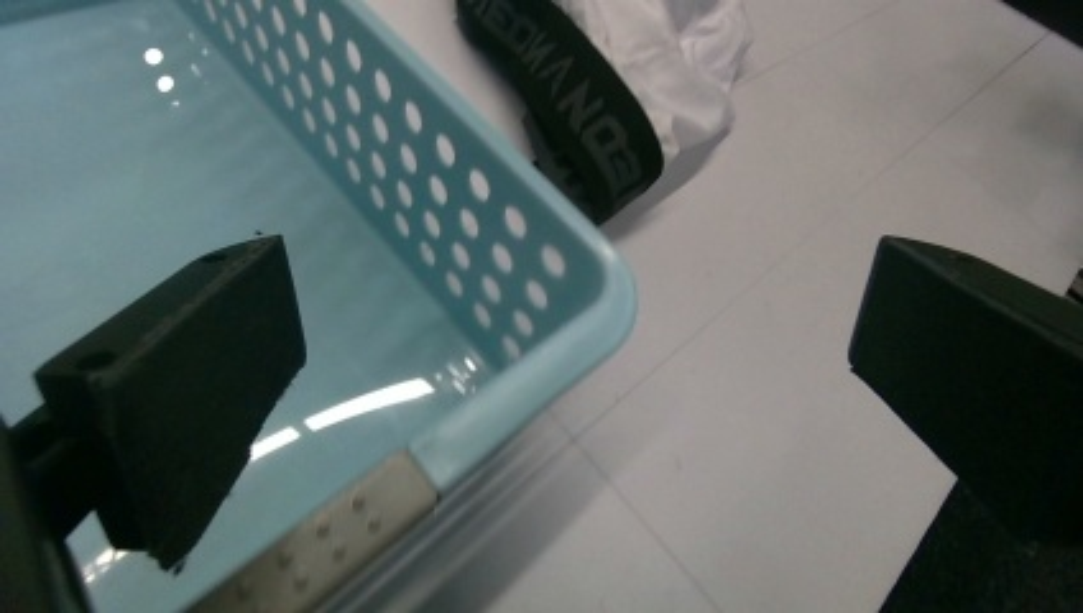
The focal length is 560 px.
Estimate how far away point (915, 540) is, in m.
0.202
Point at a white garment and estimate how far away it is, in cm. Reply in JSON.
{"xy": [670, 44], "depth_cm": 25.0}
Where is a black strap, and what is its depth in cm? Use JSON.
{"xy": [588, 116], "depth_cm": 22.1}
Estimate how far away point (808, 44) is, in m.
0.365
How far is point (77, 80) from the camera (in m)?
0.220
